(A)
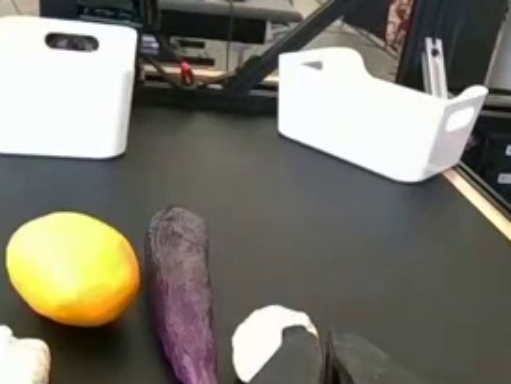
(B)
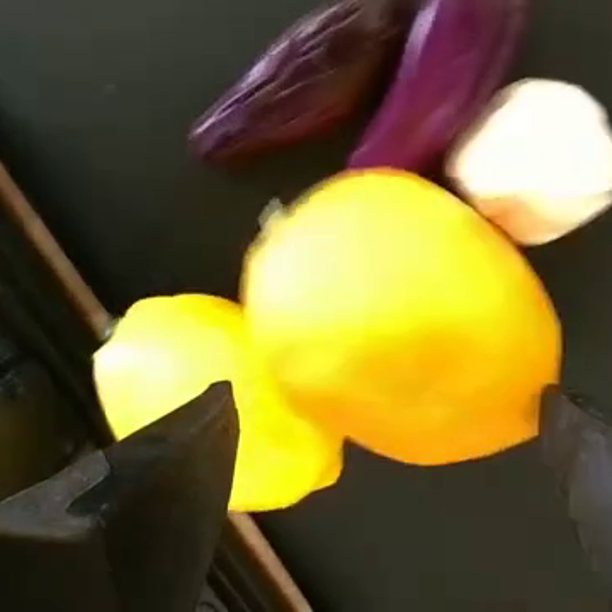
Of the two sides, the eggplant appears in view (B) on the right.
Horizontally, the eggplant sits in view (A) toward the left.
